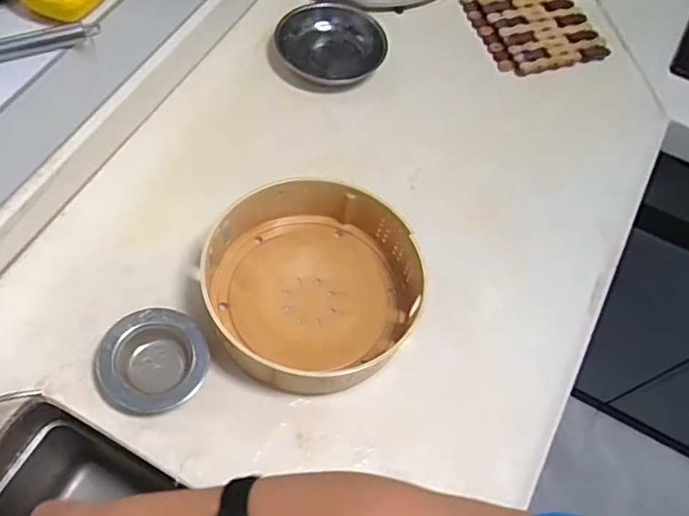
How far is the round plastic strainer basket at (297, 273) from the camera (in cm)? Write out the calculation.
Edges: (200, 286), (425, 286)
Physical size ~ 23.0 cm
Apparent size = 425 - 200 = 225 px
Focal length ~ 580 px
Depth = focal length * physical size / apparent size = 580 * 23.0 / 225 = 59.3 cm
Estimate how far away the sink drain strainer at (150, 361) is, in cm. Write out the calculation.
Edges: (93, 361), (209, 361)
Physical size ~ 11.5 cm
Apparent size = 209 - 93 = 116 px
Depth = focal length * physical size / apparent size = 580 * 11.5 / 116 = 57.5 cm
